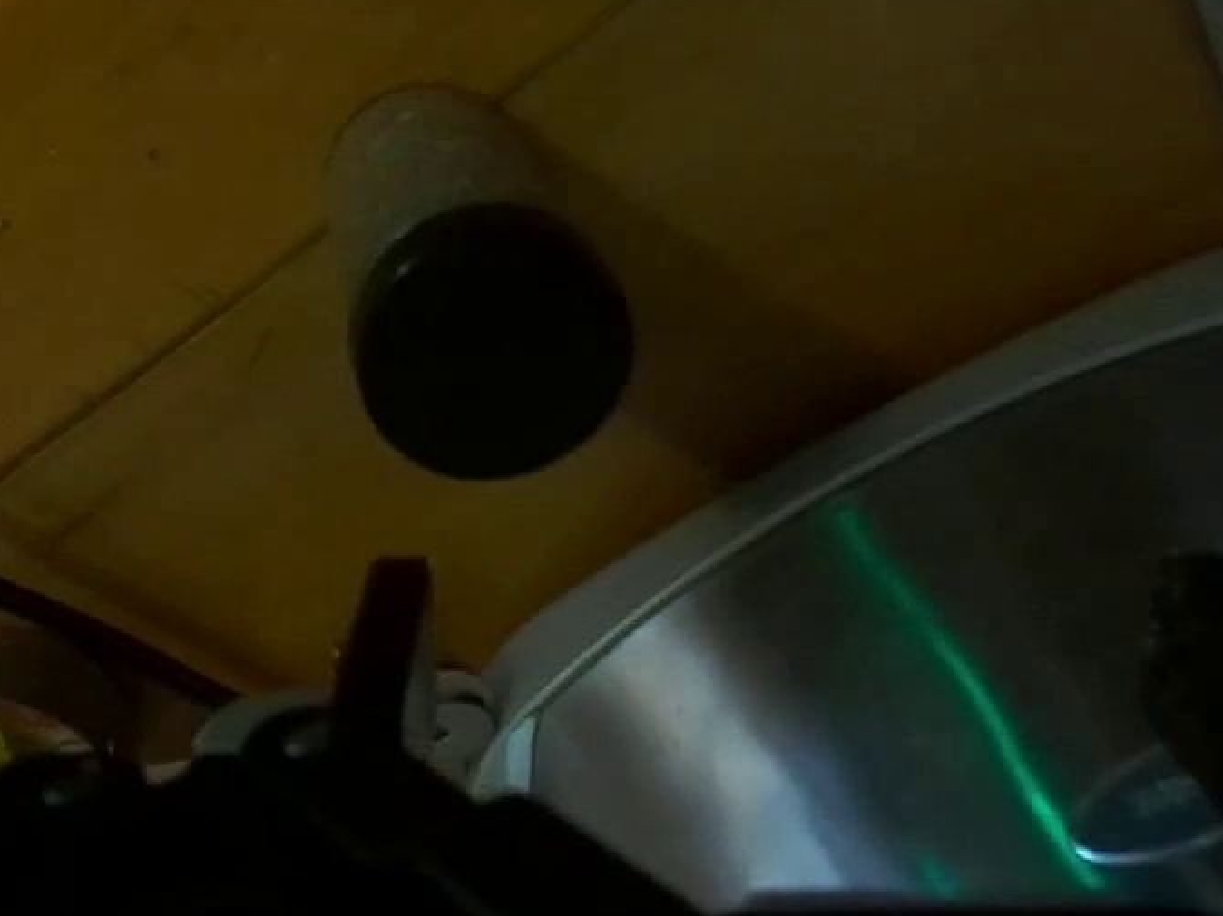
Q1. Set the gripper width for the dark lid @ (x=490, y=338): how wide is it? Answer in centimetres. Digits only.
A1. 4.4

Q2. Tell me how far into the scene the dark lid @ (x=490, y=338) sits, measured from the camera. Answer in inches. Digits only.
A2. 8.2

